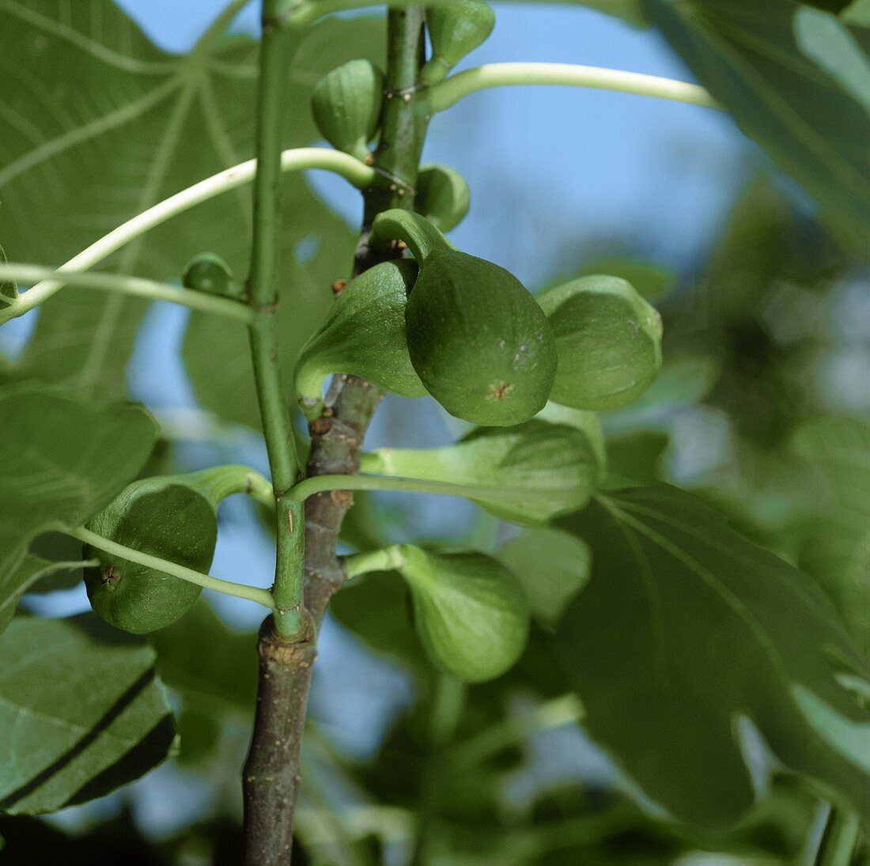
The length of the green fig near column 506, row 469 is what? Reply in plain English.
0.062 m end to end.
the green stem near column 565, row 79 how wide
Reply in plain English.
0.005 m or so.
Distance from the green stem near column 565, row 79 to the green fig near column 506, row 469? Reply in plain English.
Around 0.102 m, point to point.
